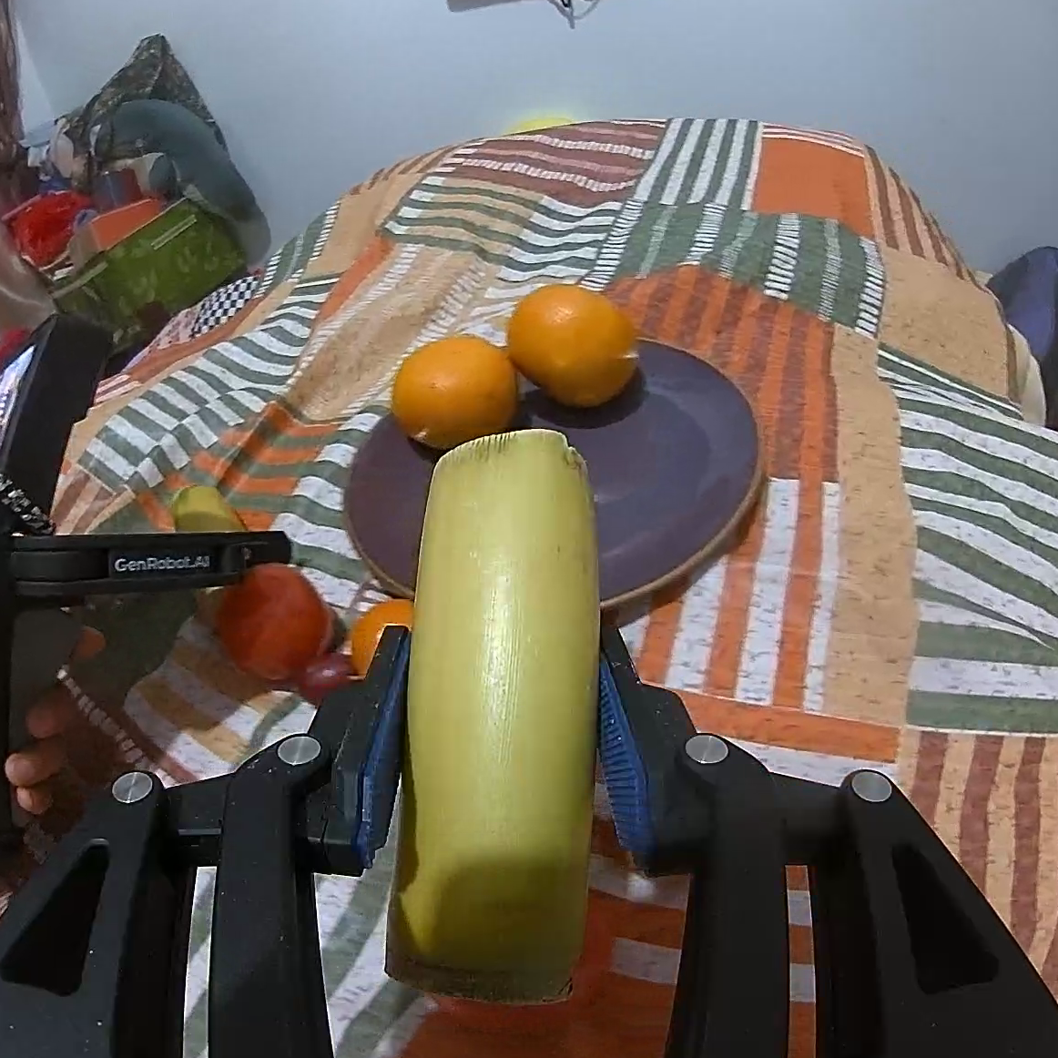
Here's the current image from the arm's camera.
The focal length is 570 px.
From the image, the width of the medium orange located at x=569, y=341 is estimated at 6.5 cm.
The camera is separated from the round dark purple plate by 24.4 cm.
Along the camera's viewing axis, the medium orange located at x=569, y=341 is 25.0 cm out.
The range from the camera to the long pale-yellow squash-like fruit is 7.3 cm.
